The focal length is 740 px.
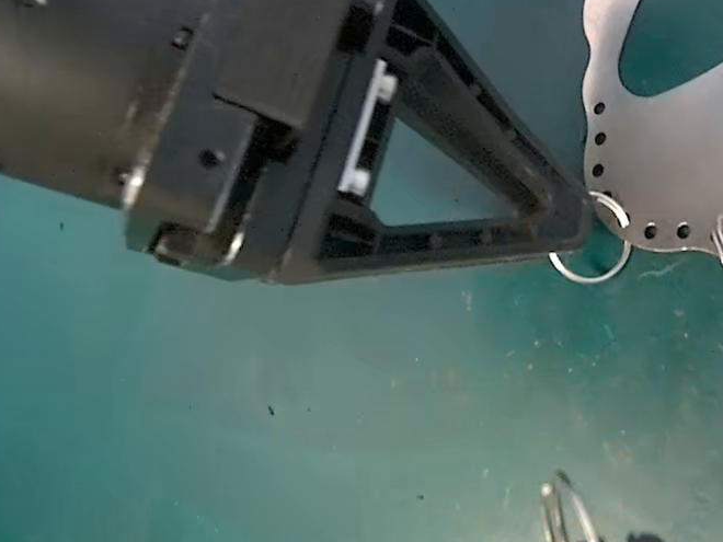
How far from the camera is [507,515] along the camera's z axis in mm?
205

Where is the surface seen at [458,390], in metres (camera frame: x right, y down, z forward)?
(0.031, 0.032, 0.226)

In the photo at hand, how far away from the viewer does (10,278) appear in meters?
0.465

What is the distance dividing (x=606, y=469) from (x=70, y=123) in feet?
0.446

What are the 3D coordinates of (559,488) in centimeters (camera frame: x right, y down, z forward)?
(5.2, 5.3, 19.4)

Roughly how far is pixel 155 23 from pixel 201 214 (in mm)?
33

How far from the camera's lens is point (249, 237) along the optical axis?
6.00 inches

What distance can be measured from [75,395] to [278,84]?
27.2cm

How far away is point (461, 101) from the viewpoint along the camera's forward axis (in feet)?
0.580

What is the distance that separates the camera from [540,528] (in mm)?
196

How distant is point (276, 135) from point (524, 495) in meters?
0.112

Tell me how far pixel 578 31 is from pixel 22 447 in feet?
1.006

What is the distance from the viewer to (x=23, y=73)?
0.148m

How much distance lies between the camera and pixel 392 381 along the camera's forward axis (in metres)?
0.247

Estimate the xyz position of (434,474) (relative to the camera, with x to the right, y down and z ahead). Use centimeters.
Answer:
(2.4, 5.4, 22.6)

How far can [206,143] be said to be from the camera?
14.1 cm

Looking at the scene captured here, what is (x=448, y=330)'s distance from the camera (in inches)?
9.24
